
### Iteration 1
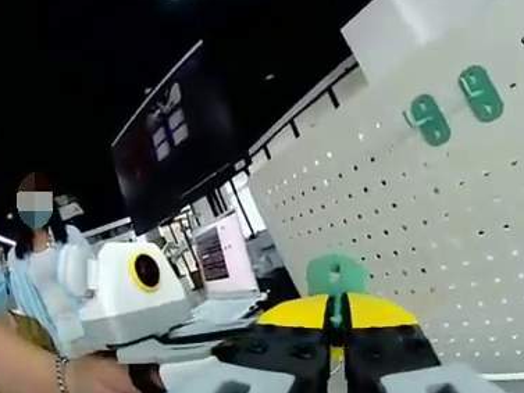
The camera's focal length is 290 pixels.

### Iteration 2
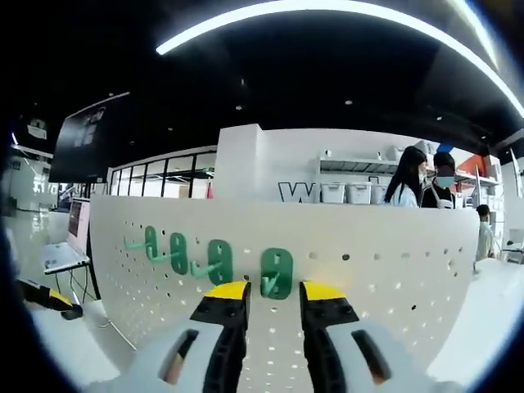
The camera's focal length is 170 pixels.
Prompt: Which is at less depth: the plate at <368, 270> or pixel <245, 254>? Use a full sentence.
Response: Of the plate at <368, 270> and pixel <245, 254>, the one in front from the camera's view is the plate at <368, 270>.

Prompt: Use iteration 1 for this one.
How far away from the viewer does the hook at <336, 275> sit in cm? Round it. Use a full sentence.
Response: The hook at <336, 275> lies at roughly 13 centimetres from the camera.

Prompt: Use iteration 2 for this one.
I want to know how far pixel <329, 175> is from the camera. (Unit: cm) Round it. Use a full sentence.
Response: Pixel <329, 175> is at a depth of 253 centimetres.

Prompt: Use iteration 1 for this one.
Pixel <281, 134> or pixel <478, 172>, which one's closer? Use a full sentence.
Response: Between pixel <478, 172> and pixel <281, 134>, the one closer to the camera is pixel <478, 172>.

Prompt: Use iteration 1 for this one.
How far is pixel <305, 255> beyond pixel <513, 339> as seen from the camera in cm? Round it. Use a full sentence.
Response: The extra depth of pixel <305, 255> over pixel <513, 339> is 25 centimetres.

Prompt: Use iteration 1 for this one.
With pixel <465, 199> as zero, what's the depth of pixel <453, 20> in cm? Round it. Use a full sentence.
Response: Pixel <453, 20> is more remote from the camera than pixel <465, 199> by 164 centimetres.

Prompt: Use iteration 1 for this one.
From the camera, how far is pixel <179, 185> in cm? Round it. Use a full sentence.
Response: The depth of pixel <179, 185> is 80 centimetres.

